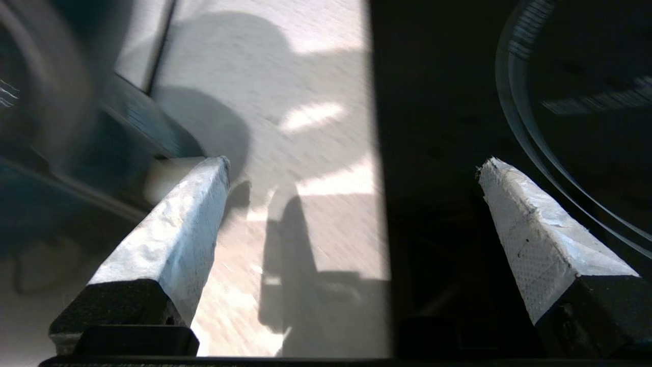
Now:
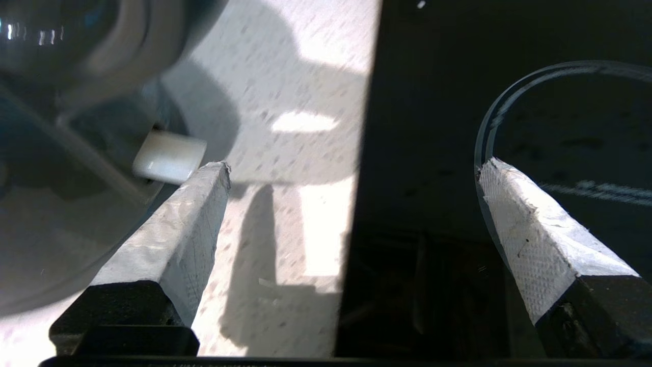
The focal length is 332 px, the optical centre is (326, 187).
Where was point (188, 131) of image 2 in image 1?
[205, 154]
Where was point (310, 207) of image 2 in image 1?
[335, 197]
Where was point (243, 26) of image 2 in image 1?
[235, 42]
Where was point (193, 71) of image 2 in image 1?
[197, 98]
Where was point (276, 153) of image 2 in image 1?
[291, 152]
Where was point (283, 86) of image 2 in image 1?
[284, 86]
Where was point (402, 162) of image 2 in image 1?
[420, 127]
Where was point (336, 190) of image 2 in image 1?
[358, 173]
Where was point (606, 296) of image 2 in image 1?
on the gripper
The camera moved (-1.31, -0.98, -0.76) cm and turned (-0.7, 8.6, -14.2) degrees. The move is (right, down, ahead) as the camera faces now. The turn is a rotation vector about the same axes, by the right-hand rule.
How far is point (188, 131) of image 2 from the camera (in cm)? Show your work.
Match in image 1: (205, 154)
Lens distortion: small
With the camera's turn undone = (205, 154) rotated by (0.7, -8.6, 14.2) degrees = (159, 110)
Parallax in x = 159 − 188 = -29 px
Pixels from centre = 159 − 326 = -167 px
Depth = (focal length × move right − pixels from centre × move ahead) / parallax = (332 × (-1.31) − (-167) × (-0.76)) / (-29) = (-434.92 − 126.92) / (-29) = -561.84 / (-29) = 19.4 cm
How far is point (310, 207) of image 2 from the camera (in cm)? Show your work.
Match in image 1: (335, 197)
Lens distortion: small
With the camera's turn undone = (335, 197) rotated by (0.7, -8.6, 14.2) degrees = (283, 189)
Parallax in x = 283 − 310 = -27 px
Pixels from centre = 283 − 326 = -43 px
Depth = (focal length × move right − pixels from centre × move ahead) / parallax = (332 × (-1.31) − (-43) × (-0.76)) / (-27) = (-434.92 − 32.68) / (-27) = -467.6 / (-27) = 17.3 cm
